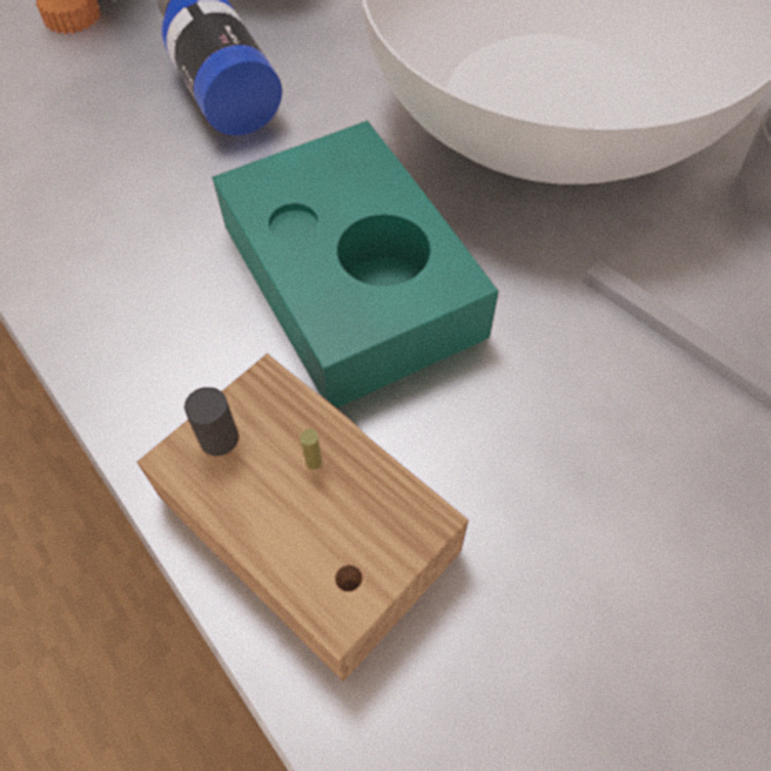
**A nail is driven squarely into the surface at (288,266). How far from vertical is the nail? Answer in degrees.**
0

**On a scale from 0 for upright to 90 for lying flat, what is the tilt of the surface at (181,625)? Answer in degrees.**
90

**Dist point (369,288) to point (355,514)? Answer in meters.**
0.11

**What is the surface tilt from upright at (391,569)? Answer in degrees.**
90

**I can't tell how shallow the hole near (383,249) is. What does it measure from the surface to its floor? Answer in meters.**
0.03

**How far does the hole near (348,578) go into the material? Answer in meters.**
0.02

